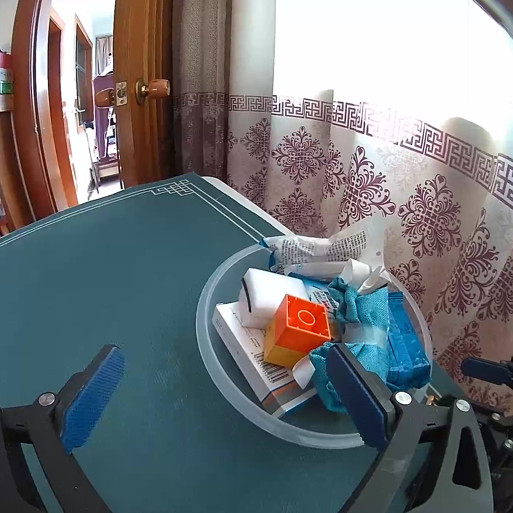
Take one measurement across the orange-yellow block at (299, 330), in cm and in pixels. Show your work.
Actual span ≈ 4.8 cm
Edges: (287, 368), (309, 301)
Apparent span = √((309 − 287)² + (368 − 301)²) = 71 px
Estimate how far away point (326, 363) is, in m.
0.11
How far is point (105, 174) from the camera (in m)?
2.74
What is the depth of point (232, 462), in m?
0.14
